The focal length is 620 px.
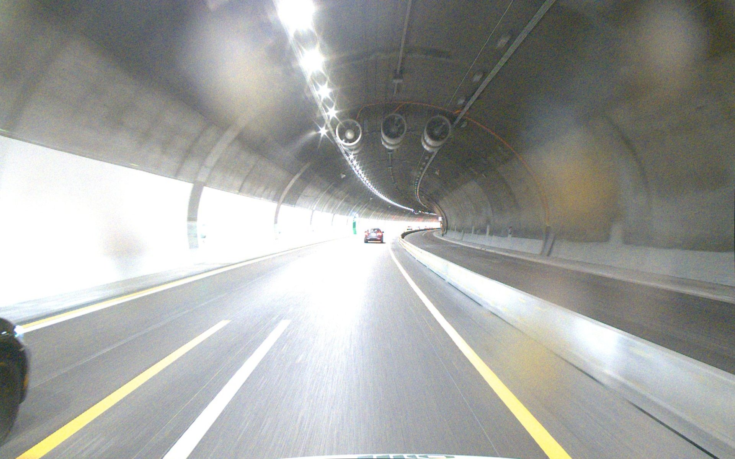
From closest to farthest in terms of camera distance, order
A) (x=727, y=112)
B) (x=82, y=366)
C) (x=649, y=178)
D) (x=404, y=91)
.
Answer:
1. (x=82, y=366)
2. (x=727, y=112)
3. (x=649, y=178)
4. (x=404, y=91)

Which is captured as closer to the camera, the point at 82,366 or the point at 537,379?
the point at 537,379

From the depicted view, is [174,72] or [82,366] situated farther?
[174,72]

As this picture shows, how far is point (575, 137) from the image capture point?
2558 cm

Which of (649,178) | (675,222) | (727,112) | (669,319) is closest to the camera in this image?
(669,319)

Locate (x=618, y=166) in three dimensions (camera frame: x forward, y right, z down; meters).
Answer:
(23.50, 9.31, -2.14)

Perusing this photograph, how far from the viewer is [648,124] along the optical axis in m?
19.7

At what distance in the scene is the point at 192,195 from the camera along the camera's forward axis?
2400 cm

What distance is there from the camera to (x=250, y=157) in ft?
97.4

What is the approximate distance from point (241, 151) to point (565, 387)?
2336 centimetres

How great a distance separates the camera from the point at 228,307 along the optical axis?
1165cm

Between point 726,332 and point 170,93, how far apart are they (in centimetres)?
1426

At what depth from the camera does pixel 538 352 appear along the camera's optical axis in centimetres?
770

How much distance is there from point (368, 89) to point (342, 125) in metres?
5.04

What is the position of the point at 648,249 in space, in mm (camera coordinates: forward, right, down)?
(21538, 9592, 807)

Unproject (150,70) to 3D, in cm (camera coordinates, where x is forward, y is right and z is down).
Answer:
(1515, -547, -362)

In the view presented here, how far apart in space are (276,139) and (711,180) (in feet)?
66.7

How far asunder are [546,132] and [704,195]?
10.5 meters

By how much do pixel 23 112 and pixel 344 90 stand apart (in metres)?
19.2

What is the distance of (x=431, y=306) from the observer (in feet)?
39.3

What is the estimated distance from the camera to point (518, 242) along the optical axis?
135 feet

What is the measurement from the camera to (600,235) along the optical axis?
26359 millimetres
